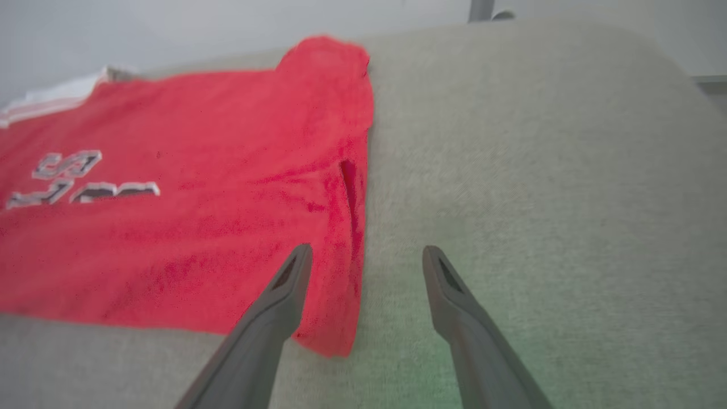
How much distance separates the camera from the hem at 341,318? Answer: 5.4 inches.
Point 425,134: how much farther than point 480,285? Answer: 2.2 inches.
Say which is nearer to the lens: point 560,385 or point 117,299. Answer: Point 560,385.
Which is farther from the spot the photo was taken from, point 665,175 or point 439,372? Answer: Point 665,175.
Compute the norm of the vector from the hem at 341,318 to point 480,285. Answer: 2.9 inches.
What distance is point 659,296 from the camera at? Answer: 5.3 inches.
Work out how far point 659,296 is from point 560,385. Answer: 2.8 inches.
